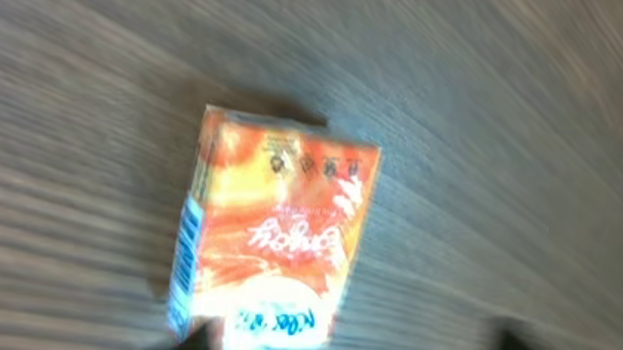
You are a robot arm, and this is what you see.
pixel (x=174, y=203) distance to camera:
16 centimetres
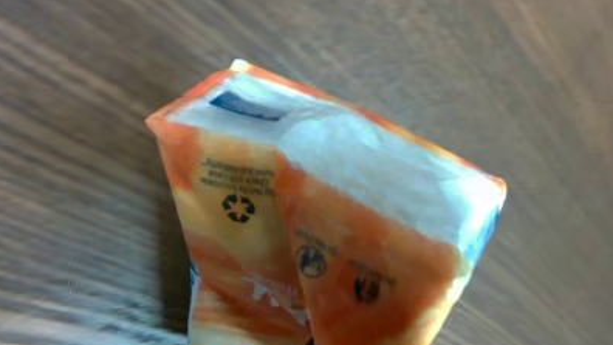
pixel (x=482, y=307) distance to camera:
19 centimetres
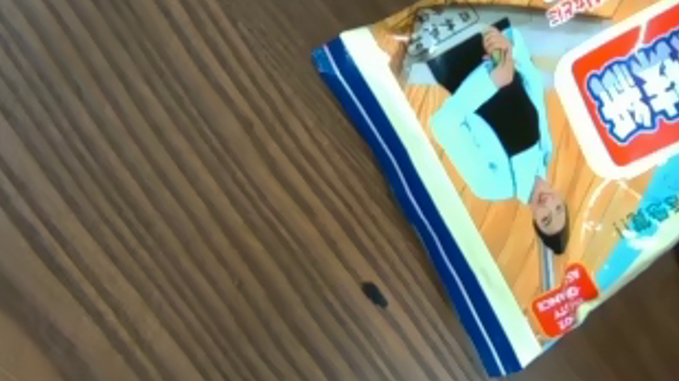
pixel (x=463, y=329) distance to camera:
28 centimetres
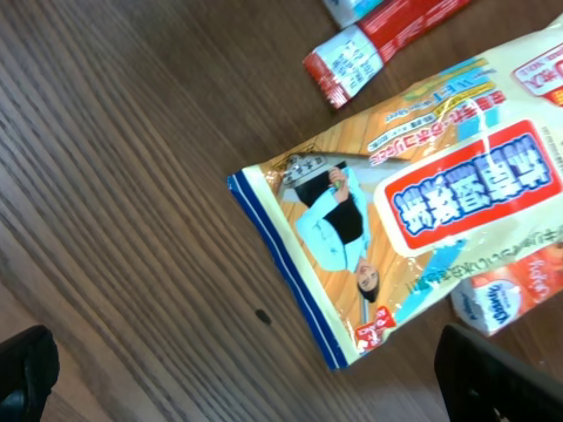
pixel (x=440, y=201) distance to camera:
22 centimetres
